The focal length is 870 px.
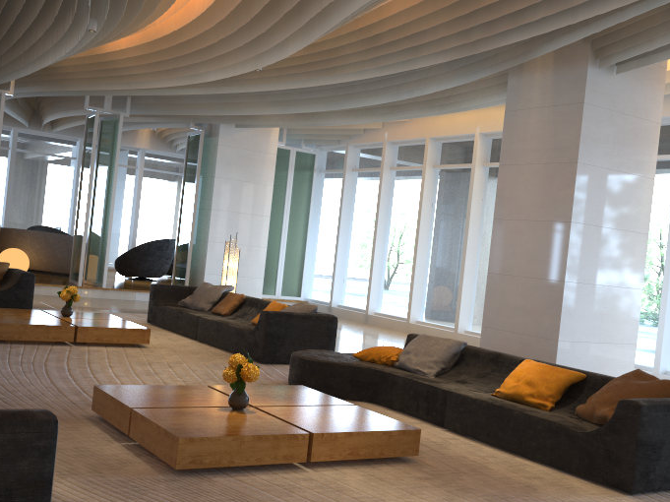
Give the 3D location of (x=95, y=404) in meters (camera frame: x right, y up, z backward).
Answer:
(-1.59, -1.03, -6.03)

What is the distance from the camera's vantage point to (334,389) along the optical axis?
7678 mm

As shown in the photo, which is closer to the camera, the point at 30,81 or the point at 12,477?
the point at 12,477

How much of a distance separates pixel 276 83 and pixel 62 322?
15.4ft

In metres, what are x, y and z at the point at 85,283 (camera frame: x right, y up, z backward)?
(-4.72, -0.63, -17.18)

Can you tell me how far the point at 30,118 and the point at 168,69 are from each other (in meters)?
10.0

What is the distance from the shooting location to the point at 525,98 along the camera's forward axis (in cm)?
968

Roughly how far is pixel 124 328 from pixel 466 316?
20.7ft

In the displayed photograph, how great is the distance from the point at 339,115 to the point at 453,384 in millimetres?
8432

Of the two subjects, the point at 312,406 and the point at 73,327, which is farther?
the point at 73,327

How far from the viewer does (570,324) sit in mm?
8971

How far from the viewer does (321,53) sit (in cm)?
1141

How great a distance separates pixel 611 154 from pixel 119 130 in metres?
10.2

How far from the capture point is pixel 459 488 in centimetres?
498

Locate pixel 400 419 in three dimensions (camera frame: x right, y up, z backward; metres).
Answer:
(0.53, -1.36, -6.98)

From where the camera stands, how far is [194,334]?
11.2 meters

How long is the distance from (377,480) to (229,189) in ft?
42.0

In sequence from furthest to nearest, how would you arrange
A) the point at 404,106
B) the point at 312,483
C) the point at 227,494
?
the point at 404,106 > the point at 312,483 > the point at 227,494

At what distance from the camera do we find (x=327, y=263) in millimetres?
18513

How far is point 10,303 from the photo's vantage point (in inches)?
477

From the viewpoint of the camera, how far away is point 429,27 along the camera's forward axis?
9.17 meters

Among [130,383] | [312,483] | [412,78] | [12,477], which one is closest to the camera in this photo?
[12,477]

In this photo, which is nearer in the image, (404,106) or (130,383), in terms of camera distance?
(130,383)
